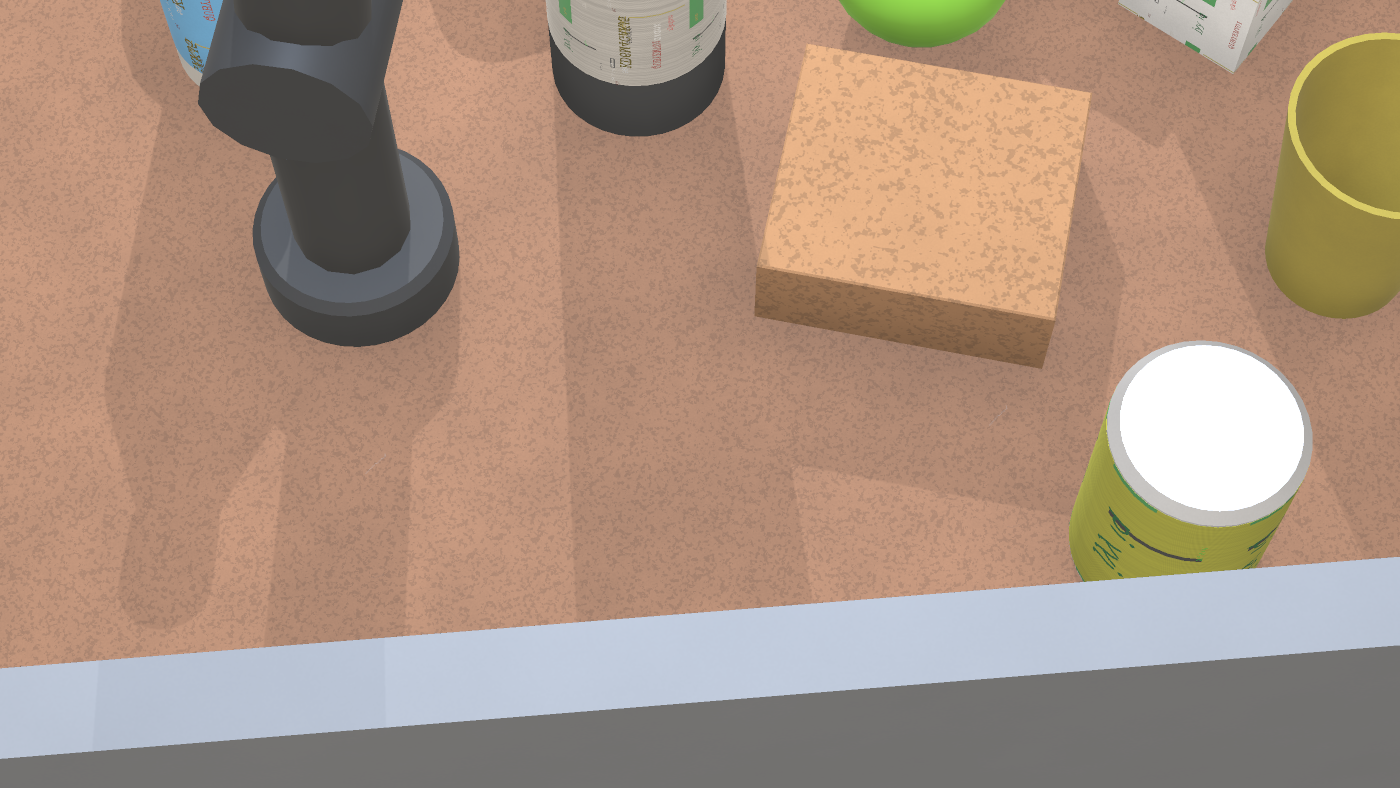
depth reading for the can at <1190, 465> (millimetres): 881
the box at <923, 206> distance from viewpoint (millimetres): 1004
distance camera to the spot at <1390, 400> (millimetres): 1015
